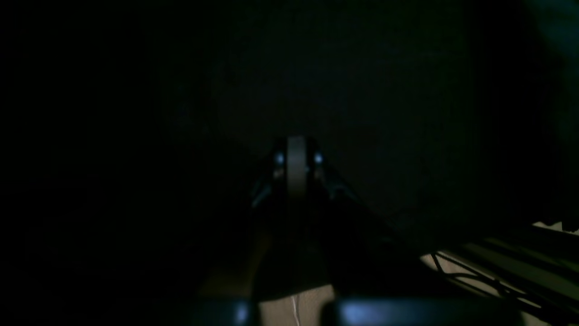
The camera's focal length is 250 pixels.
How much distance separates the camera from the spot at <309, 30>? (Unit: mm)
136
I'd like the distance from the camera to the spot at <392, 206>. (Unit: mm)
145
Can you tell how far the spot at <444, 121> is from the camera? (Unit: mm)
149
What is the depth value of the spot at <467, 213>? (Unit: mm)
152
